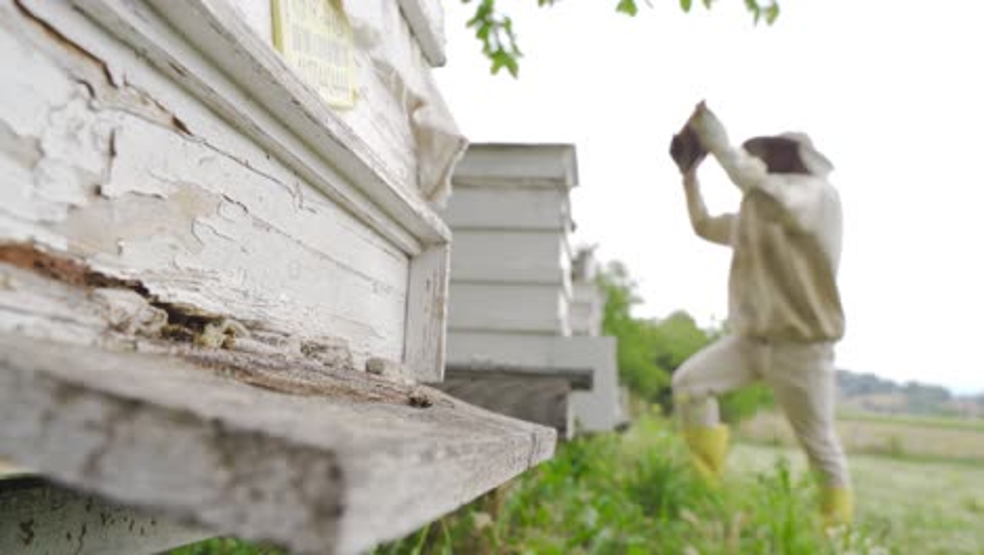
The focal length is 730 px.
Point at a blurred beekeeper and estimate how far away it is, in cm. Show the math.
Pixel: (768, 297)
Edge pixels: (755, 137), (831, 524)
Apparent size = √((831 − 755)² + (524 − 137)²) = 394 px
True size ≈ 168.4 cm
Depth = focal length × true size ÷ apparent size = 730 × 168.4 ÷ 394 = 312.0 cm
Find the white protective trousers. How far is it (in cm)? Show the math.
Pixel: (787, 385)
Edge pixels: (690, 358), (833, 421)
Apparent size = √((833 − 690)² + (421 − 358)²) = 156 px
True size ≈ 67.7 cm
Depth = focal length × true size ÷ apparent size = 730 × 67.7 ÷ 156 = 316.8 cm
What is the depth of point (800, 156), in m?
3.177
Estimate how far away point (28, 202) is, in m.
0.936
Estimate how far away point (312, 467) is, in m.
0.783
